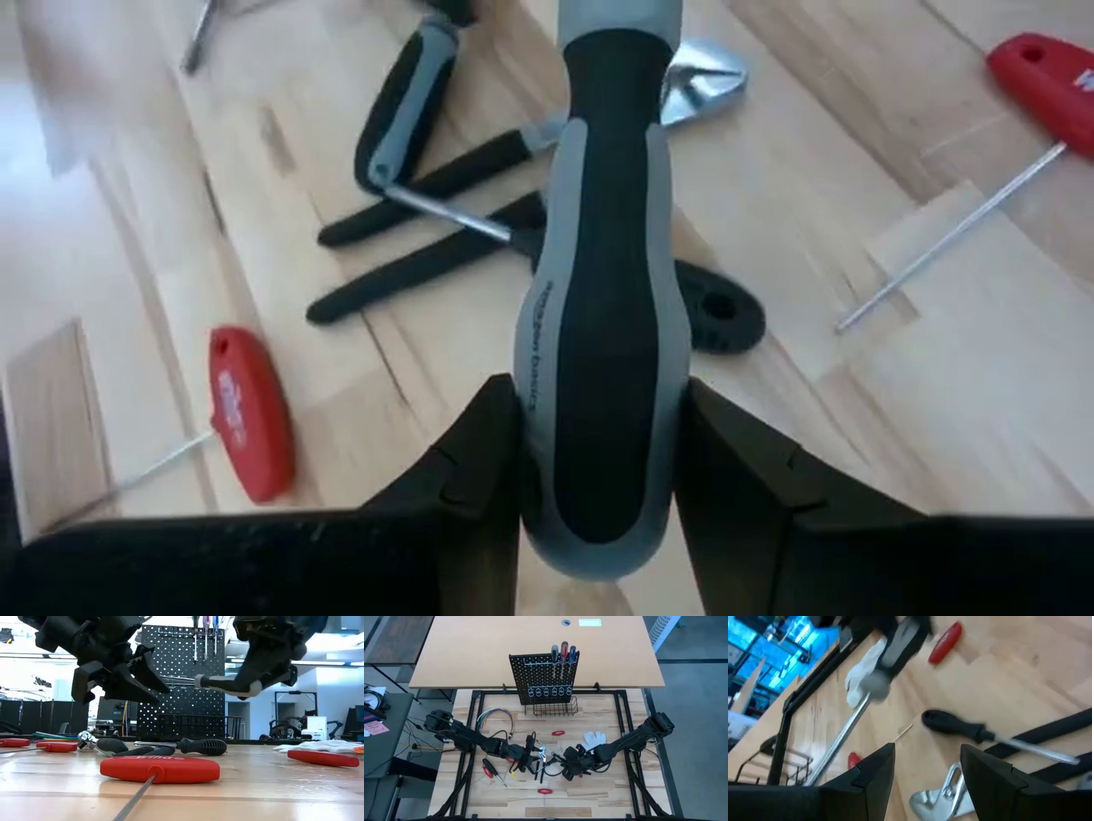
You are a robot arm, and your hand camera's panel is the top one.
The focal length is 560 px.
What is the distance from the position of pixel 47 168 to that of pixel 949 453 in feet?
1.456

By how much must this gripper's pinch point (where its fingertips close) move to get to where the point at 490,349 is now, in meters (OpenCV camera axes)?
(-0.036, -0.003, 0.106)

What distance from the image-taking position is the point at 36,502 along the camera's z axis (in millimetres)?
243

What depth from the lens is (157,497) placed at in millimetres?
230

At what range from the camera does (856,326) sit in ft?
0.616

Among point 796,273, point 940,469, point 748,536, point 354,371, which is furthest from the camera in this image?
point 354,371

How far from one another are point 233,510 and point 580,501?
19.7cm

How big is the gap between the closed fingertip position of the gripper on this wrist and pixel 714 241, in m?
0.118

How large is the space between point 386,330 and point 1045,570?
8.58 inches

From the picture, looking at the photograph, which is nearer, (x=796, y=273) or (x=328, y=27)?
(x=796, y=273)

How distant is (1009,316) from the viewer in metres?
0.178

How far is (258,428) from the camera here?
8.40 inches

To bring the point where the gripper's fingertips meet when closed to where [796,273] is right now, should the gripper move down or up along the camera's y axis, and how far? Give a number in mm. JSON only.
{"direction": "up", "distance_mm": 32}

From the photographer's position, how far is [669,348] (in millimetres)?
86

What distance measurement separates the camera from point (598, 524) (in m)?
0.085

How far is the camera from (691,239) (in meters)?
0.210

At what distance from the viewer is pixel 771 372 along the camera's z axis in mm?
190

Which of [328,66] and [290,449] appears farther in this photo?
[328,66]

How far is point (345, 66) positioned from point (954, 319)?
0.284 metres

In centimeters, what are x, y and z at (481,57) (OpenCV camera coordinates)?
(-3.5, -11.8, 25.8)

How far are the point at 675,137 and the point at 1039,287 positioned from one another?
0.134 m

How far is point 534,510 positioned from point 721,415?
33 millimetres

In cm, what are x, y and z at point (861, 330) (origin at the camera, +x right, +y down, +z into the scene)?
(10.4, 0.7, 18.7)

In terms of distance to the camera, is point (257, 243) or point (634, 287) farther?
point (257, 243)

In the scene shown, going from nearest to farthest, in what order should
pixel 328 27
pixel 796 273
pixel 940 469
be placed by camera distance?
pixel 940 469, pixel 796 273, pixel 328 27

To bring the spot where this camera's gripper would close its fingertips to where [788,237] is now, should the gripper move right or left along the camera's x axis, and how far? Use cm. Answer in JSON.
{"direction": "right", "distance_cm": 7.5}

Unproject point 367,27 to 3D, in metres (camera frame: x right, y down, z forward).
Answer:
(-0.096, -0.143, 0.279)
